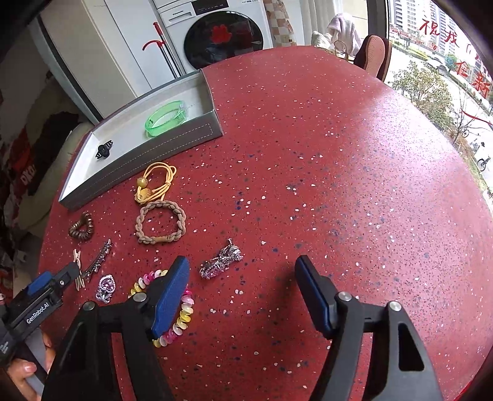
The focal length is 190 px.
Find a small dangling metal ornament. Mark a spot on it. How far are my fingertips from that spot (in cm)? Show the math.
Where the fingertips would meet: at (242, 263), depth ≈ 12.9 cm
Small dangling metal ornament: at (230, 254), depth ≈ 12.9 cm
Forward = object depth - fingertip depth = 12.9 - 12.9 = 0.0 cm
Right of the fingertips ≈ -0.9 cm
Down from the fingertips ≈ -0.7 cm
Straight-line distance = √(forward² + right² + down²) = √(0.0² + (-0.9)² + (-0.7)²) = 1.1 cm
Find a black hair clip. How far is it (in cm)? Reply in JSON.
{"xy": [103, 149], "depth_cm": 26.2}
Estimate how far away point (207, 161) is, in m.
0.197
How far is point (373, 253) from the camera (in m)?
0.115
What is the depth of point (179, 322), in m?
0.115
